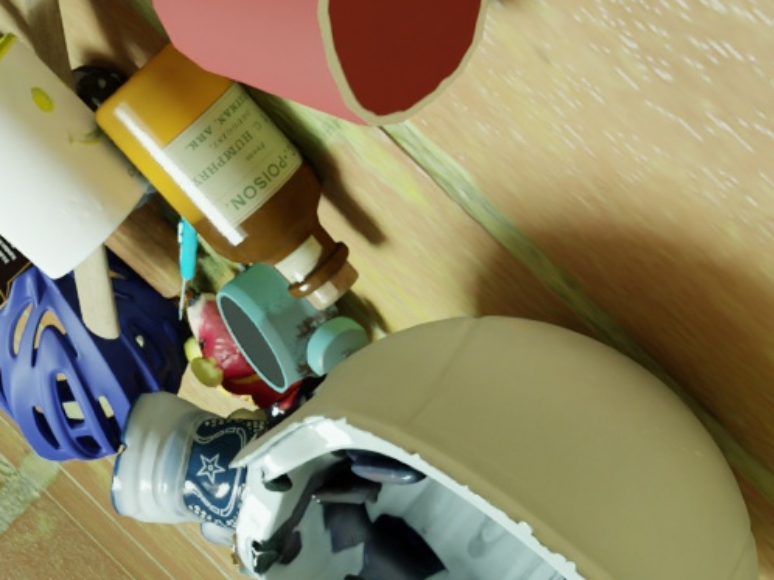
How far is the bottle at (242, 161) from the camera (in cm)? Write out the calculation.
Endpoints: (136, 70), (344, 295)
Physical size: about 15.8 cm
Size in pixels = sqrt((344 - 136)^2 + (295 - 70)^2) = 306 px
Focal length: about 1430 px
Depth = focal length * physical size / size in pixels = 1430 * 15.8 / 306 = 73.8 cm
